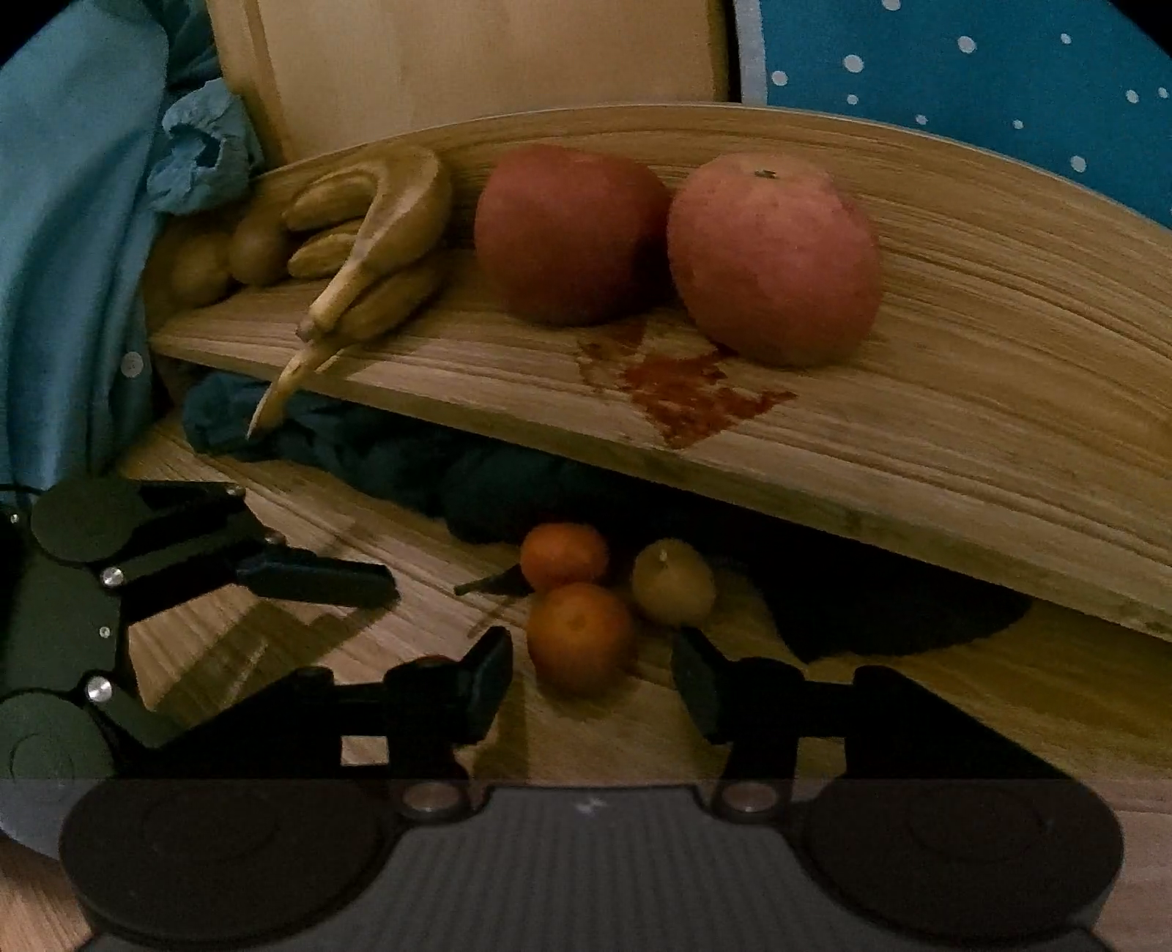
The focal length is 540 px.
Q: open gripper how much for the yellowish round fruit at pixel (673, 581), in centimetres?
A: 2.6 centimetres
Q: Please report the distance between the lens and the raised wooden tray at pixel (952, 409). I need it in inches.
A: 5.0 inches
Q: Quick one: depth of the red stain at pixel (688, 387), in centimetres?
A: 14.6 centimetres
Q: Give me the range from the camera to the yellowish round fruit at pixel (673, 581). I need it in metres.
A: 0.159 metres
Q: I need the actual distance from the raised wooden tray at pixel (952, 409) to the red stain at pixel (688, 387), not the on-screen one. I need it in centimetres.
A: 7.7 centimetres
